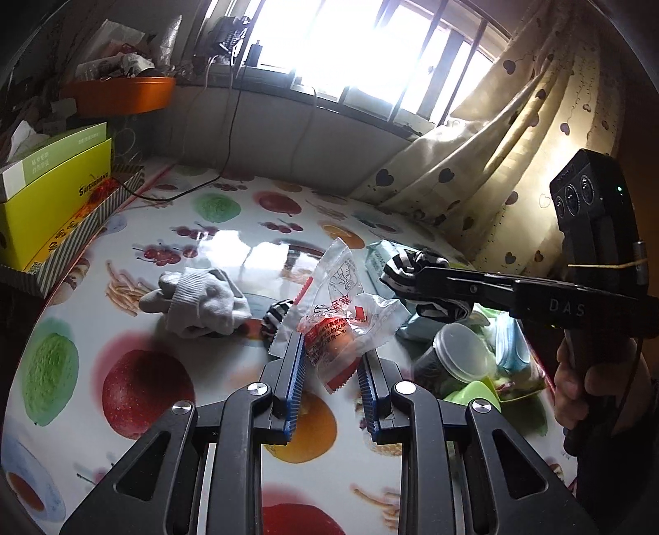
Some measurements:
[INFO] the spot at (360, 259) distance from viewpoint: 39.7 cm
[INFO] the spot at (191, 389) depth estimate: 16.4 cm
[INFO] depth of the spot at (394, 464): 16.5 cm
